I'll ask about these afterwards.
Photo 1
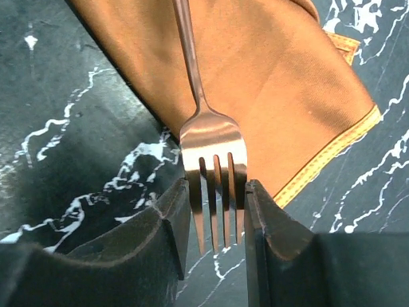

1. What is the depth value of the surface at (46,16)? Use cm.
16 cm
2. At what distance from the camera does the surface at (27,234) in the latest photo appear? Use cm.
17 cm
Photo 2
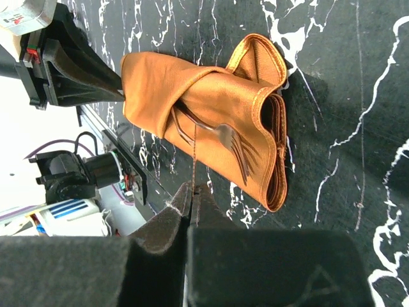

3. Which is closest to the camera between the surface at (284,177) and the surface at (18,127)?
the surface at (284,177)
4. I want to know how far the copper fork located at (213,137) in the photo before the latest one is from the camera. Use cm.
14 cm
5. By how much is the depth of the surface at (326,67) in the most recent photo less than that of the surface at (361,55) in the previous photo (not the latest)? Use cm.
6 cm
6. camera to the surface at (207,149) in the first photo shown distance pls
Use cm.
14 cm
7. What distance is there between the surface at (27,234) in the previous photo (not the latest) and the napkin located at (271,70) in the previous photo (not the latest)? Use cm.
14 cm
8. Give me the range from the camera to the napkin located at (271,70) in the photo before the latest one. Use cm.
17 cm
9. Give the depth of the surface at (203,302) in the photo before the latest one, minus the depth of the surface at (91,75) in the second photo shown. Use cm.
-12 cm
